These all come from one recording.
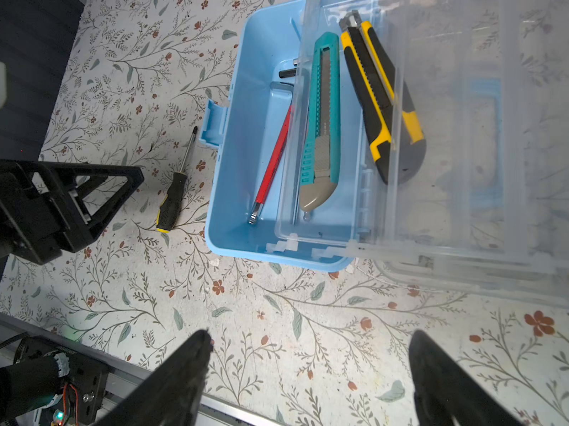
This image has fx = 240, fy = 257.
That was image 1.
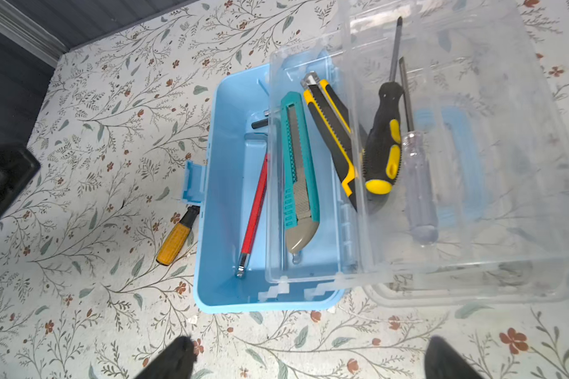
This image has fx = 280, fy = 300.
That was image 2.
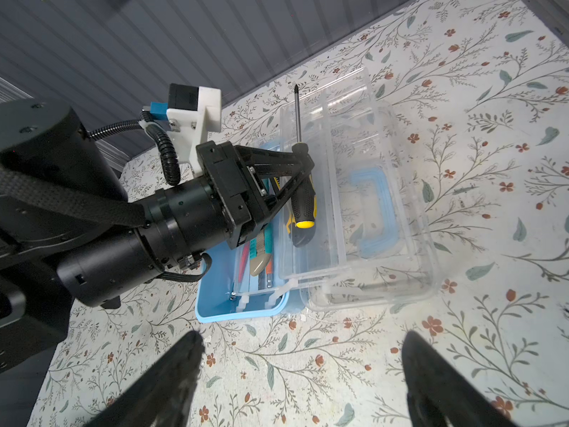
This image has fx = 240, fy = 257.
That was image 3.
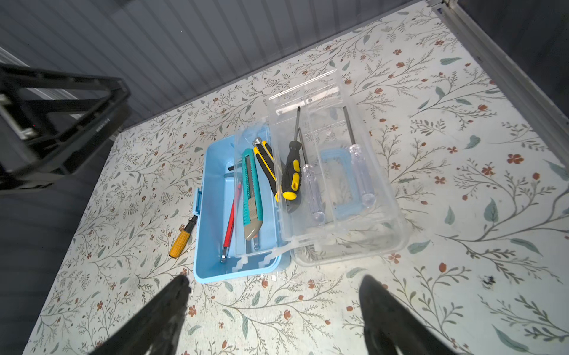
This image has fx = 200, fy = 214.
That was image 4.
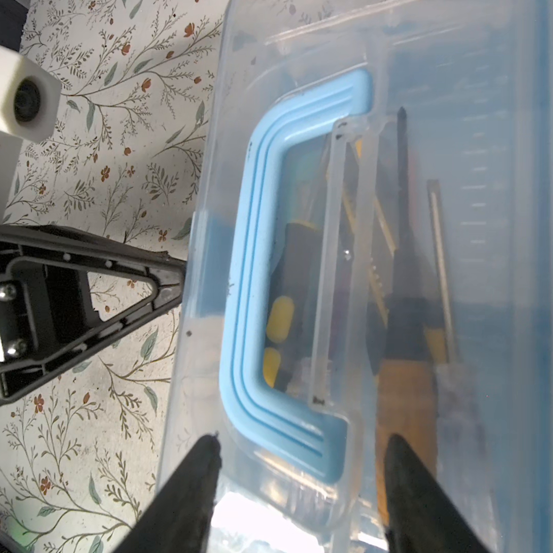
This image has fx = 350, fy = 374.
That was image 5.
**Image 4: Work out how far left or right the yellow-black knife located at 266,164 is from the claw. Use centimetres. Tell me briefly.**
Estimate: 1.2 centimetres left.

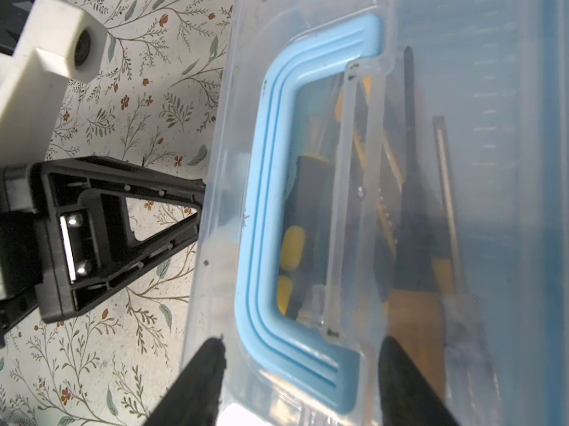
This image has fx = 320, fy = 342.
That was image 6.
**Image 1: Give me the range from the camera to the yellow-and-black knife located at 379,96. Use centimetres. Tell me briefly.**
19.1 centimetres.

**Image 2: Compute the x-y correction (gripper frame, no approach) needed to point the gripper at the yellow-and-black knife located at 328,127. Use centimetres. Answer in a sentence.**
Move 2.1 centimetres right and 2.2 centimetres up.

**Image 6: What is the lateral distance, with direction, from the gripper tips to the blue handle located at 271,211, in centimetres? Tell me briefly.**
Just about 1.1 centimetres left.

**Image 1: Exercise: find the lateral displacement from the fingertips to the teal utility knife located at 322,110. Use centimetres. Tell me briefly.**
Best guess: 1.4 centimetres right.

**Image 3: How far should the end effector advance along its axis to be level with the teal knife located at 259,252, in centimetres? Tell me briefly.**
Around 18.9 centimetres forward.

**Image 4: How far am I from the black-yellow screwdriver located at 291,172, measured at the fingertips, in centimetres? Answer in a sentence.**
I estimate 17.7 centimetres.

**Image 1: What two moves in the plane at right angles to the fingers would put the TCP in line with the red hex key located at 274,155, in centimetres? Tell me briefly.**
4.2 centimetres left and 0.5 centimetres up, then it's aligned.

